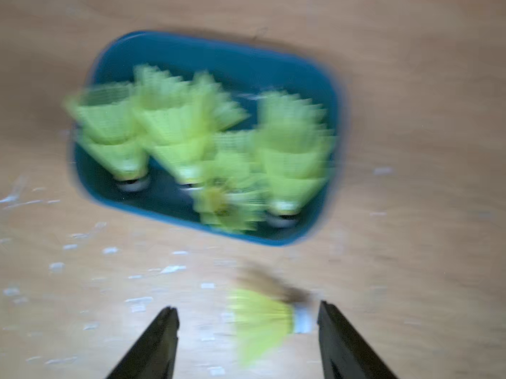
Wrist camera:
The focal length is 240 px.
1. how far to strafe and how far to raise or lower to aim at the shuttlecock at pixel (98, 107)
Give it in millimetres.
That's 126 mm to the left and 49 mm up.
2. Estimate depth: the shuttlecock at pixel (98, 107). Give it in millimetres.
Its depth is about 210 mm.
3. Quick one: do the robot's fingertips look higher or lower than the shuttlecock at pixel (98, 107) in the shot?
In the shot, the robot's fingertips appear lower than the shuttlecock at pixel (98, 107).
